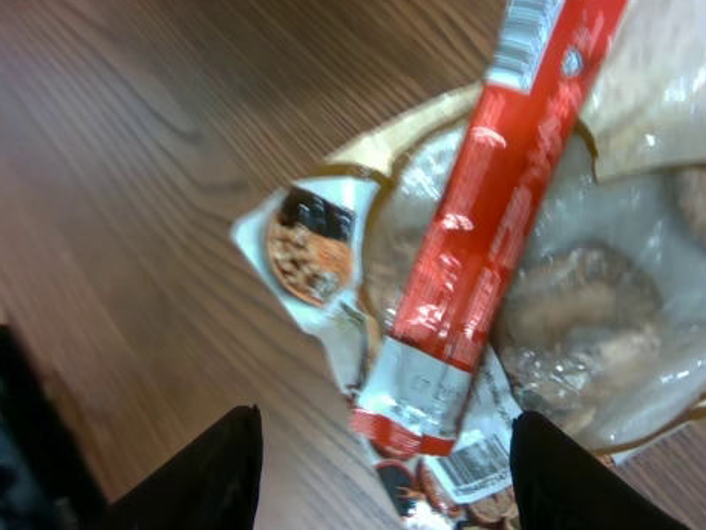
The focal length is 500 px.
How far forward, along the gripper's axis, is the white barcode seen at (536, 2) from the tips of the jaws?
Answer: approx. 9 cm
What is the lateral distance, with direction, from the gripper tips to the white barcode seen at (536, 2)?
Answer: right 4 cm
For alignment with the white barcode seen at (536, 2), how much vertical motion in the tool frame does the gripper need?
Answer: up 8 cm
